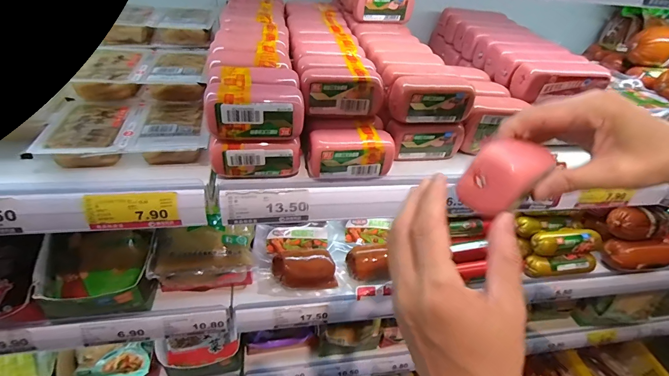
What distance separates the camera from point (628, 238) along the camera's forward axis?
63.8cm

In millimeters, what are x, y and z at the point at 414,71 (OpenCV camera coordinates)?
(102, -149, 437)

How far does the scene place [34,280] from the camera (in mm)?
457

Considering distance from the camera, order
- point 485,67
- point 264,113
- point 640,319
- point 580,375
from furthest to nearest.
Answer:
point 580,375 → point 640,319 → point 485,67 → point 264,113

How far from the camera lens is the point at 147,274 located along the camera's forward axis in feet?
1.594

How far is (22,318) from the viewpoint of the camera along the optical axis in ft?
1.526

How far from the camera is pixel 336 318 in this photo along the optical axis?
571 millimetres

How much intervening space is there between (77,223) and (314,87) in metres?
0.290

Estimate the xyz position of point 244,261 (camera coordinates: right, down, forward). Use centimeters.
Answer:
(-13.9, 11.3, 52.6)

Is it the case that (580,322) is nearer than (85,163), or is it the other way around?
(85,163)

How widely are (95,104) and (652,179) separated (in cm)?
57.1

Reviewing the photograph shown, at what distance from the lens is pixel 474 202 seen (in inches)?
10.54

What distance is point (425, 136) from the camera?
43.5 cm

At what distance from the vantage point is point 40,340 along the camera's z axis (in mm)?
474

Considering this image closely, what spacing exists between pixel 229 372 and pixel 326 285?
0.977 ft

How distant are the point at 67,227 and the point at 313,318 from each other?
360 millimetres

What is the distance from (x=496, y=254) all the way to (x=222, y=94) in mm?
275

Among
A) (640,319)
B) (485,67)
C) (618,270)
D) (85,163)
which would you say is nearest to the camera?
(85,163)

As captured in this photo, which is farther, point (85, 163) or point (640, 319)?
point (640, 319)

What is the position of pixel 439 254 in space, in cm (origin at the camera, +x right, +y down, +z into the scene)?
(6.7, 4.3, 21.9)

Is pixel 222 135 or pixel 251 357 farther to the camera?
pixel 251 357

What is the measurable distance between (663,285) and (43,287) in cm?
109.6

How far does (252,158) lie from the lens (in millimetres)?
375
